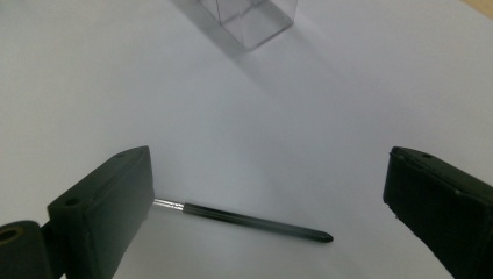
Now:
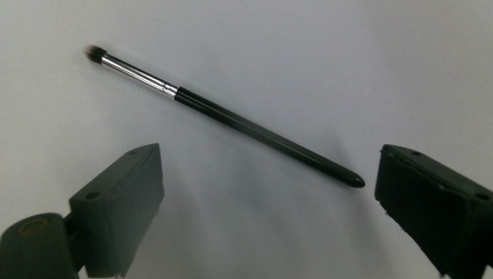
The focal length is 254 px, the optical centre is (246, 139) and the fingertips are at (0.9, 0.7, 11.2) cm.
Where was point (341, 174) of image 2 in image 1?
[312, 235]
